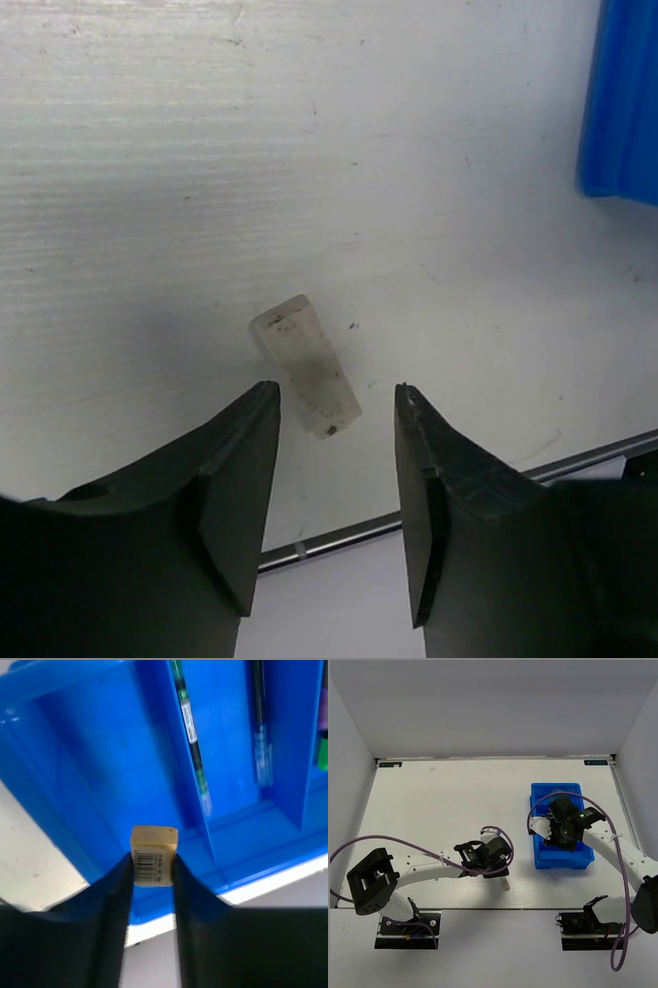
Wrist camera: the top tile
<question>Is the pale grey eraser seen at 306,364 sitting left or right of the fingertips? Tell me briefly.</question>
<answer>I'm going with left.</answer>
<question>how far do I still have to push forward to be even with the pale grey eraser seen at 306,364
(Unit: cm) Tell me briefly.</question>
<answer>Still 3.1 centimeters.</answer>
